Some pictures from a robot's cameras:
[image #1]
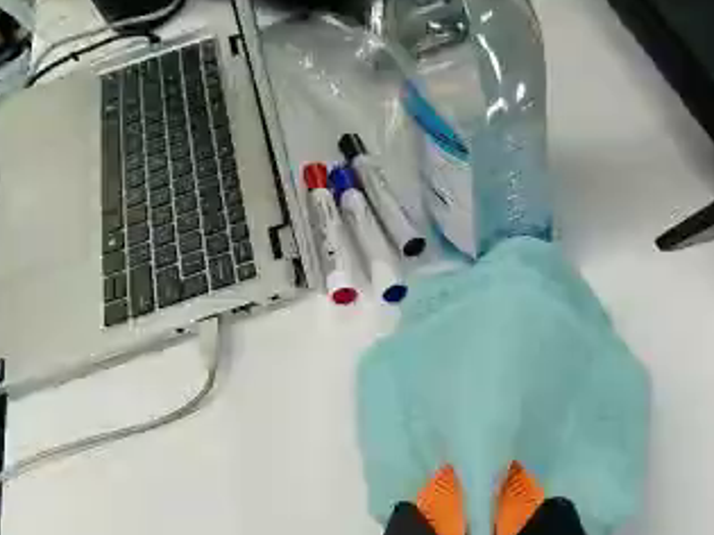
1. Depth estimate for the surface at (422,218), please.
approx. 374 mm
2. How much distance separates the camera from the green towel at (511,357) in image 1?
approx. 170 mm
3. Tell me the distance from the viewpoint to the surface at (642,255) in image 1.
approx. 316 mm
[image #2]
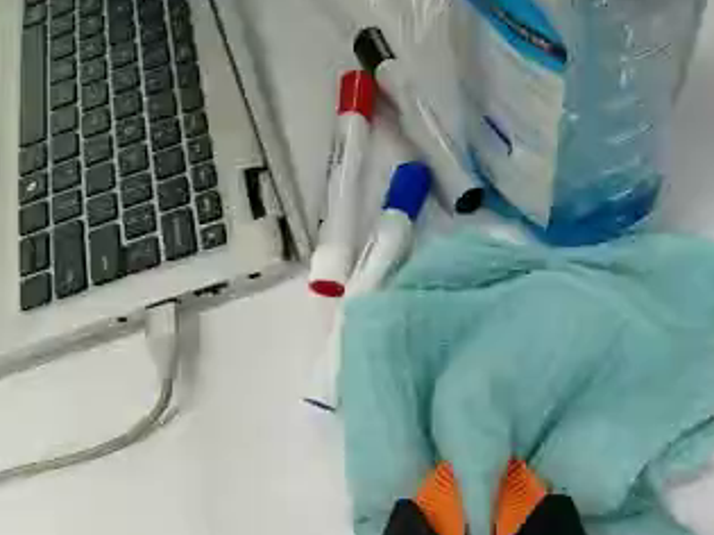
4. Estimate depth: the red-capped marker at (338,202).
approx. 262 mm
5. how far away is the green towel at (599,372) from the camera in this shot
approx. 176 mm
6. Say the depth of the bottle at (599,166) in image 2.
approx. 186 mm
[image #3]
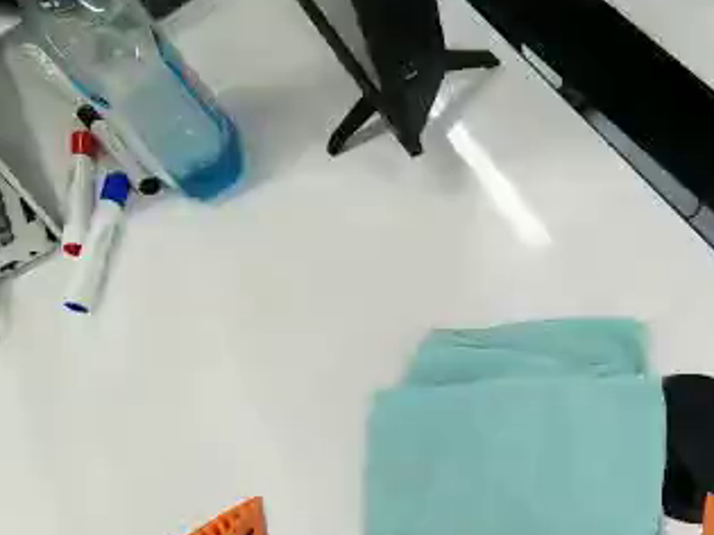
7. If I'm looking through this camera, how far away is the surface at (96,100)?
approx. 412 mm
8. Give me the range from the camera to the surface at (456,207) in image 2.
approx. 252 mm
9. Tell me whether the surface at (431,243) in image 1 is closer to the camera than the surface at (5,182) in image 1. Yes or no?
yes
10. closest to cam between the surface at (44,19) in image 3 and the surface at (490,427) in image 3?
the surface at (490,427) in image 3
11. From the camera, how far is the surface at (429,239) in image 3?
approx. 401 mm
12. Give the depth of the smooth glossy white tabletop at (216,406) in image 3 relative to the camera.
approx. 378 mm
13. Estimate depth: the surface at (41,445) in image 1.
approx. 355 mm
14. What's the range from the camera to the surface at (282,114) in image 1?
approx. 482 mm
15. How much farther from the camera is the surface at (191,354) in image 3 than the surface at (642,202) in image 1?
67 mm
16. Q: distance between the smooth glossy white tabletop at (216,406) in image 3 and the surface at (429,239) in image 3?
approx. 186 mm
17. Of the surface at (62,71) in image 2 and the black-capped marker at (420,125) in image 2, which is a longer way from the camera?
the surface at (62,71) in image 2
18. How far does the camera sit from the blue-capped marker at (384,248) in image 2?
approx. 245 mm
